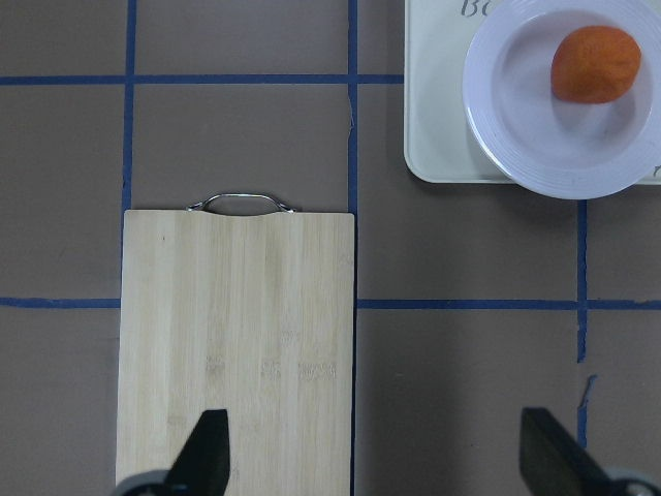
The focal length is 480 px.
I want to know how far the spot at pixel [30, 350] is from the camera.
19.8 in
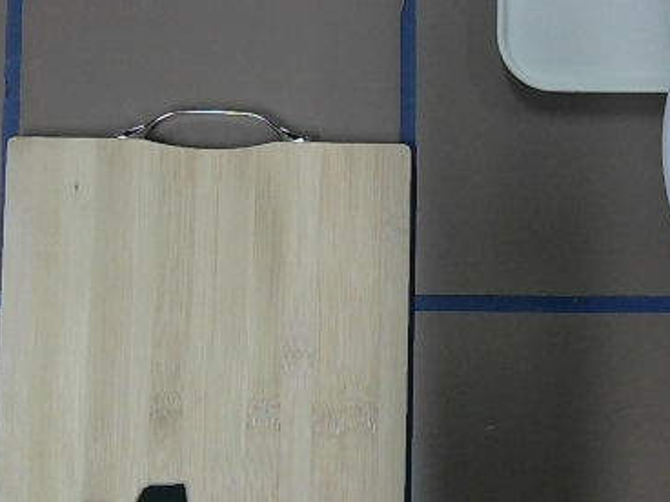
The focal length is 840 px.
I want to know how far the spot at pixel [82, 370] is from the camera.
19.7 in
